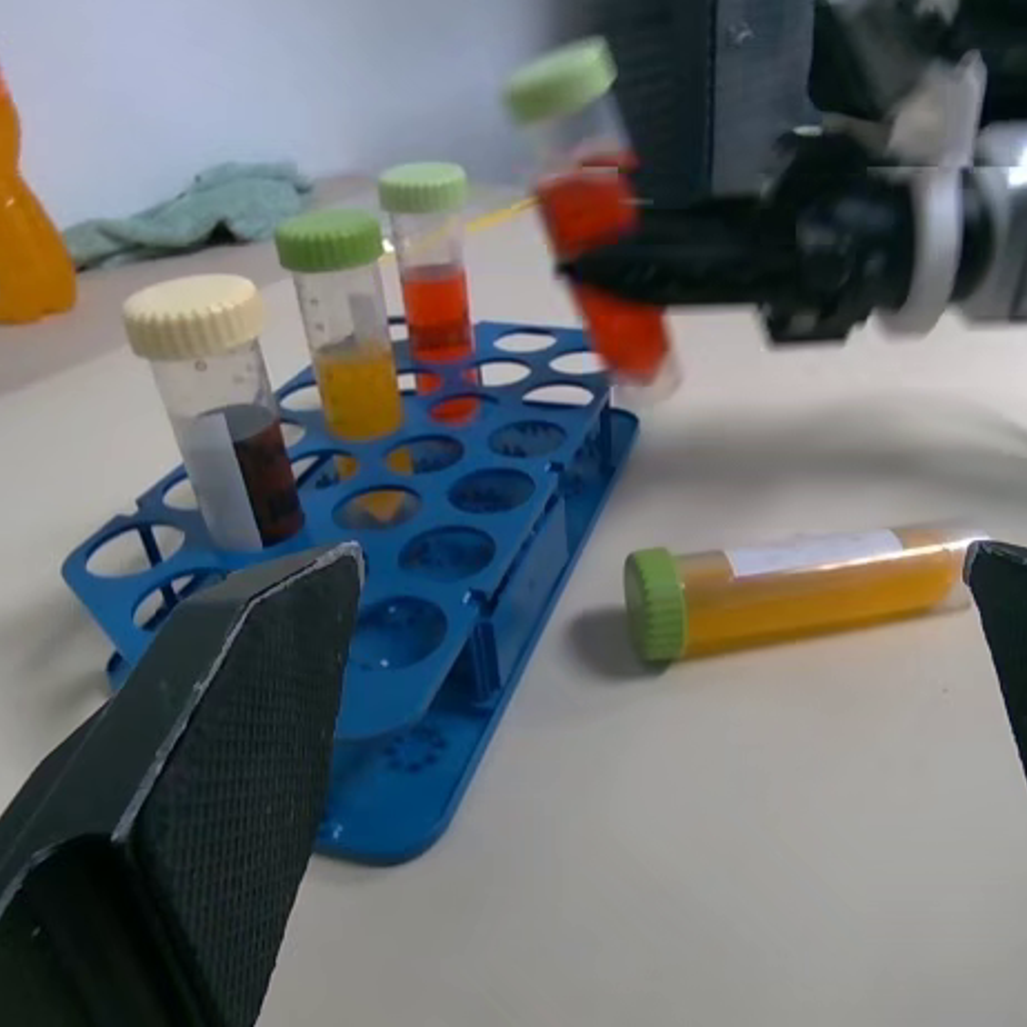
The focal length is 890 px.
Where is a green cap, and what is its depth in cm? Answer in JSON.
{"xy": [565, 81], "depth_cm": 27.8}
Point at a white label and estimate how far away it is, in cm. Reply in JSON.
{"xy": [828, 550], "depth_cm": 26.9}
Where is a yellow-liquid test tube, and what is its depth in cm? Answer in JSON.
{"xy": [763, 594], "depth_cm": 26.0}
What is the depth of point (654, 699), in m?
0.26
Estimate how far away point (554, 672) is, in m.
0.27
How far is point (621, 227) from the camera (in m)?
0.30
